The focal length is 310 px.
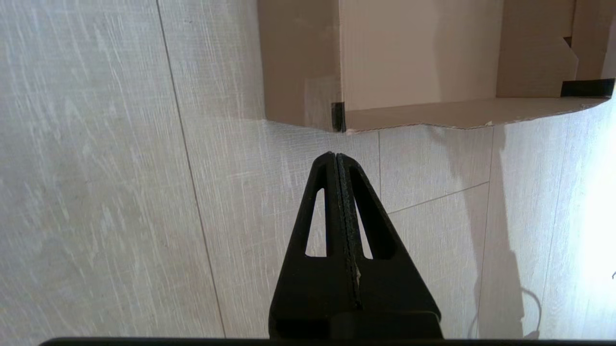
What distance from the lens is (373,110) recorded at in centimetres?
28.6

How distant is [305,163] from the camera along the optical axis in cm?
30.5

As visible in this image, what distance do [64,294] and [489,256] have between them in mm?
502

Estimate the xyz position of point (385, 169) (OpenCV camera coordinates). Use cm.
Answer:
(8.2, -0.9, 32.5)

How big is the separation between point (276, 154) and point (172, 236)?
116 mm

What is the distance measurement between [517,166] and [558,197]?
0.143 m

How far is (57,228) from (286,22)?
22.6 cm

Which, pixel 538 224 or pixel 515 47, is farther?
pixel 538 224

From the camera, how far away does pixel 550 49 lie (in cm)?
31.4

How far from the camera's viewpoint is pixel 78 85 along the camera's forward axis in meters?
0.217

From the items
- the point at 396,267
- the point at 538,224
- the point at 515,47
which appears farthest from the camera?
the point at 538,224

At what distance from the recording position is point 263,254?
308mm

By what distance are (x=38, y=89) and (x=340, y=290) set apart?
246 mm

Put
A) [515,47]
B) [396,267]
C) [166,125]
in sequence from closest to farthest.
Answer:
[396,267]
[166,125]
[515,47]

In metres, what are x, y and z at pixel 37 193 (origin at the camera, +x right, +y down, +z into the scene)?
(-0.192, 0.011, 0.222)

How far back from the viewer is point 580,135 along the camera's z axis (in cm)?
48.2

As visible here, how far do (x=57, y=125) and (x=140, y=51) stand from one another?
7.7cm

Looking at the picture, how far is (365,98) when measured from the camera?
0.958 ft

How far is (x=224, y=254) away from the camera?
29.2cm

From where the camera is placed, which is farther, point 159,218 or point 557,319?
point 557,319

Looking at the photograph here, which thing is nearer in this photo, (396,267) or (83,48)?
(396,267)

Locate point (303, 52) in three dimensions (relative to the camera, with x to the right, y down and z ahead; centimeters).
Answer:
(-0.2, -8.1, 19.9)

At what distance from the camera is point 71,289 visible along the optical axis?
244 mm
